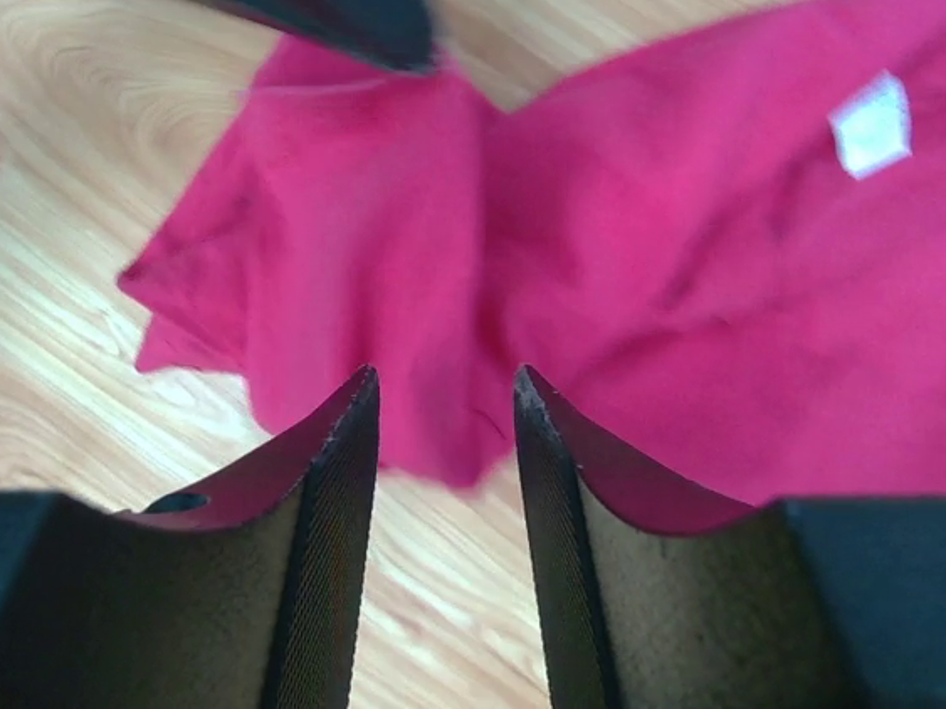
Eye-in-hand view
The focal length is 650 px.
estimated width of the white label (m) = 0.029
